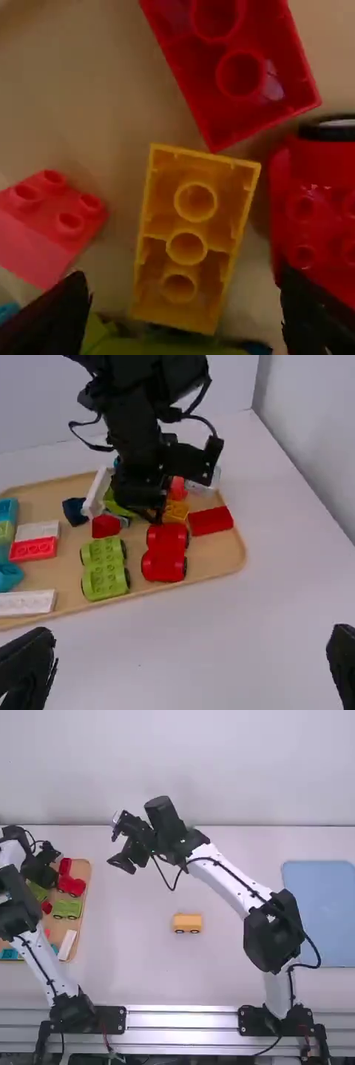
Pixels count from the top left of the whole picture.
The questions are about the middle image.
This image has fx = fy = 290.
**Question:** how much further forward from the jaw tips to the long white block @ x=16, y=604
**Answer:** 230 mm

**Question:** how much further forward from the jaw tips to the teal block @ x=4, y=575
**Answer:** 253 mm

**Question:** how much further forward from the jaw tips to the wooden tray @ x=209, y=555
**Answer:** 307 mm

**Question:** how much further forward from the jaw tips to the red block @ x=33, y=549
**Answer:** 310 mm

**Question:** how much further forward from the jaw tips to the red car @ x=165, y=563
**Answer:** 270 mm

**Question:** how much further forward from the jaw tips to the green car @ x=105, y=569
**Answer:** 268 mm

